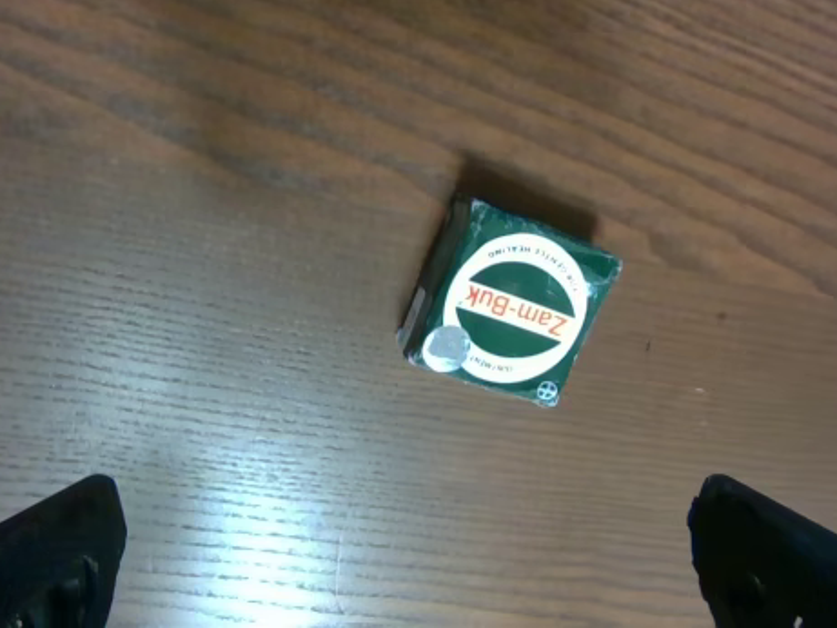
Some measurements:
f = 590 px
Q1. Forward gap along the gripper's pointing direction between gripper tips and the green pack?
A1. approx. 121 mm

Q2. Give me the side offset to the green pack, measured from the fingertips.
A2. right 41 mm

